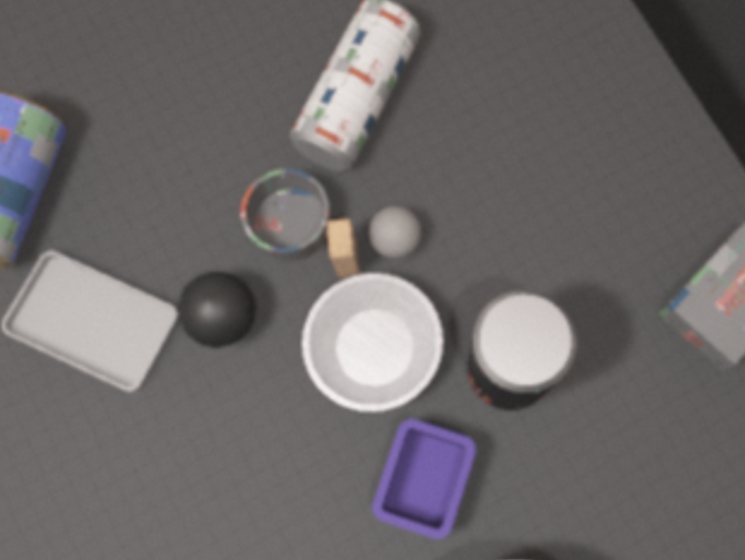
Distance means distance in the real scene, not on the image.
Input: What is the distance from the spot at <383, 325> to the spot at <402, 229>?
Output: 7.6cm
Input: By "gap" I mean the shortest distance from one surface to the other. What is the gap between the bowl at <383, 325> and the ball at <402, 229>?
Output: 2.0cm
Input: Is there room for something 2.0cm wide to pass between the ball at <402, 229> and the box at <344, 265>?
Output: nope
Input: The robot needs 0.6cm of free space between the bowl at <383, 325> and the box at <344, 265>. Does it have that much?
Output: yep
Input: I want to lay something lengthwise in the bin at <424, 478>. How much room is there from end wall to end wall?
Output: 6.1cm
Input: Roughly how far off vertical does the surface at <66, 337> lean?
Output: 89°
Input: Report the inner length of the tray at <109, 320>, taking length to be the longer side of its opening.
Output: 11.2cm
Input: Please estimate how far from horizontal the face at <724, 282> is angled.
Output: 0°
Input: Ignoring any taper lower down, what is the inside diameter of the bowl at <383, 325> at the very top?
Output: 9.4cm
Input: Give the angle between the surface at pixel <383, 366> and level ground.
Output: 0°
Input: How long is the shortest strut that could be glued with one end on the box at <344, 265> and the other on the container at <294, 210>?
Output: 0.7cm
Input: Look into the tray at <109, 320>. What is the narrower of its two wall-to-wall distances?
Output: 6.6cm
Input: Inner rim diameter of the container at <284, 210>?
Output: 6.0cm
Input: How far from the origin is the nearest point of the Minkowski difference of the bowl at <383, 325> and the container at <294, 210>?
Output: 3.8cm
